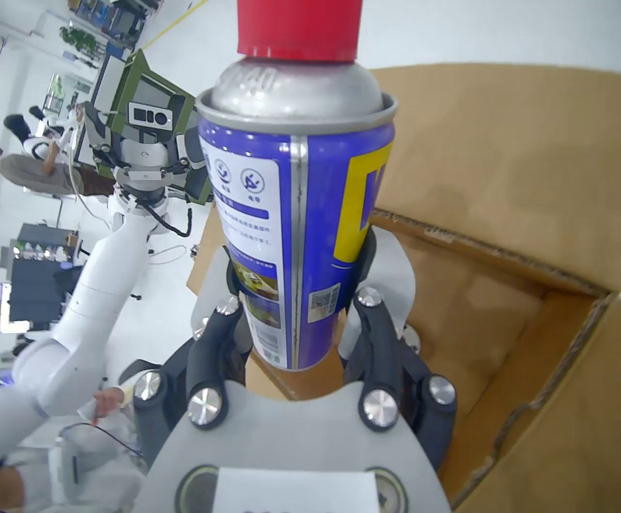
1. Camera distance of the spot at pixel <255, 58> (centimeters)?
Roughly 6.3 cm.
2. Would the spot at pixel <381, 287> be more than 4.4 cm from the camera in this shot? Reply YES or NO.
YES
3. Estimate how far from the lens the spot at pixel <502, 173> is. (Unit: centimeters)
Around 14.6 cm.
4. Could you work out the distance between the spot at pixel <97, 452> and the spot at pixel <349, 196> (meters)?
1.071 m or so.
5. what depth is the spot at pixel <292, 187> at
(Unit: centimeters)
Its depth is about 6.6 cm.
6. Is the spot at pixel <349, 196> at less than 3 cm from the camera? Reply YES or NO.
NO
